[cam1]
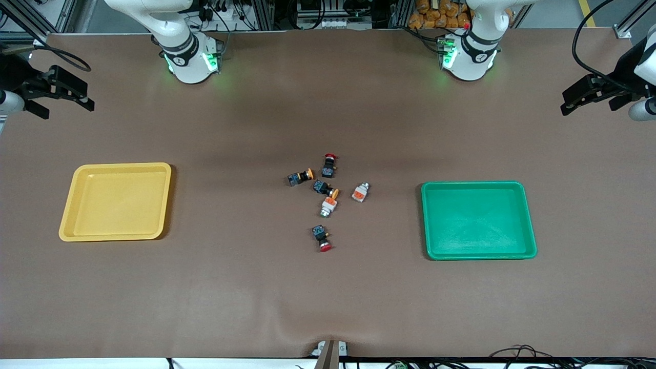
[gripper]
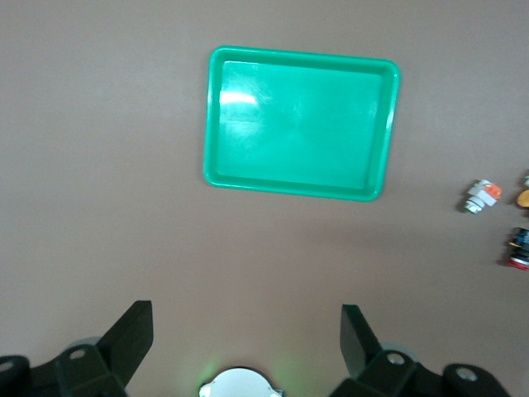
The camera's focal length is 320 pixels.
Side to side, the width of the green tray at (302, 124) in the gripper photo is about 339 mm.
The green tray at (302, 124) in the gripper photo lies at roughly 604 mm from the camera.
